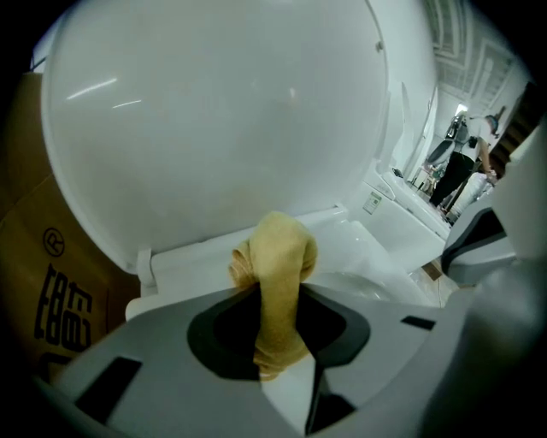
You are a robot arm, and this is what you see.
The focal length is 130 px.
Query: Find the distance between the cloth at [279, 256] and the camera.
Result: 9.3 cm
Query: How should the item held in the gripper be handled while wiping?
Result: Grip firmly and press gently.
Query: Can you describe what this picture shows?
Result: A gripper holds a yellow cloth in front of a white toilet with its lid up, with a cardboard box on the left and people in the background on the right.
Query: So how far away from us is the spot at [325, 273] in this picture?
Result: 14.2 cm
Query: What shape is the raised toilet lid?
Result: The raised lid is broad and rounded, like a large oval.
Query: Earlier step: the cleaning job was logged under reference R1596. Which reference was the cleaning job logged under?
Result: R1596
